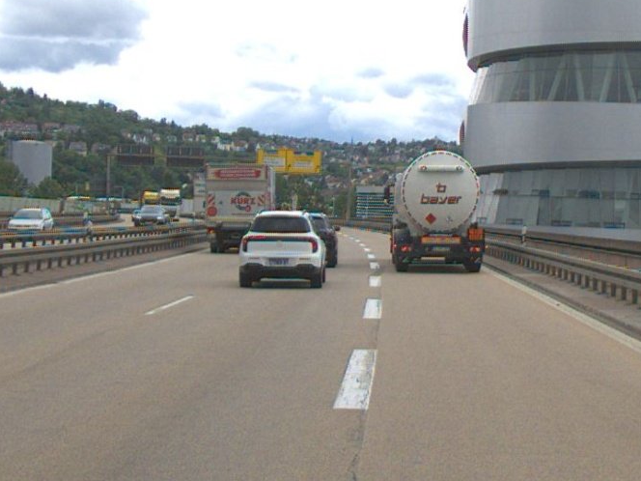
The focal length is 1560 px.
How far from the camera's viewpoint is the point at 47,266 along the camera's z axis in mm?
40918

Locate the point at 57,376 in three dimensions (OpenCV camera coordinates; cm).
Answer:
(-254, 125, 1522)

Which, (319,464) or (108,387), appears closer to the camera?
(319,464)

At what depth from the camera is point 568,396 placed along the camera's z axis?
13742mm

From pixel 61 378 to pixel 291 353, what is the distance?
3.43 meters

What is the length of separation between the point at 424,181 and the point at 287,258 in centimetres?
1108

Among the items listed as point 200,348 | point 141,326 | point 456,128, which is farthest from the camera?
point 456,128

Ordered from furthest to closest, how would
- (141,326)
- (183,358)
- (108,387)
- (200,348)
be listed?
(141,326) > (200,348) > (183,358) > (108,387)

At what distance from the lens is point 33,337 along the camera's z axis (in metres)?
19.7

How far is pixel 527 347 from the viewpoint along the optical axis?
743 inches

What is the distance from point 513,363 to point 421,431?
550 centimetres

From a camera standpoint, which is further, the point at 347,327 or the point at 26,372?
the point at 347,327

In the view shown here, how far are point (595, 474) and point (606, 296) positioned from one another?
66.6 feet

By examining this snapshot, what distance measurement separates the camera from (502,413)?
41.3 ft

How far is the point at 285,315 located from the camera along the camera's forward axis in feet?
80.8

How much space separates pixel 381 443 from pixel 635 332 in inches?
441

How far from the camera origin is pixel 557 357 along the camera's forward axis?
57.4 ft

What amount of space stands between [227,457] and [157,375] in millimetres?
5293

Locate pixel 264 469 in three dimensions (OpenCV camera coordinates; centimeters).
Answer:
(-35, 135, 966)

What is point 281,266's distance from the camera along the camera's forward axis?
33.7 metres

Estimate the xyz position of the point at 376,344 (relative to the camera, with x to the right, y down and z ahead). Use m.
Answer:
(0.69, 1.22, 19.30)

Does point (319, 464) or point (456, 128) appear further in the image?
point (456, 128)

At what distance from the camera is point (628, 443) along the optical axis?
35.6 ft
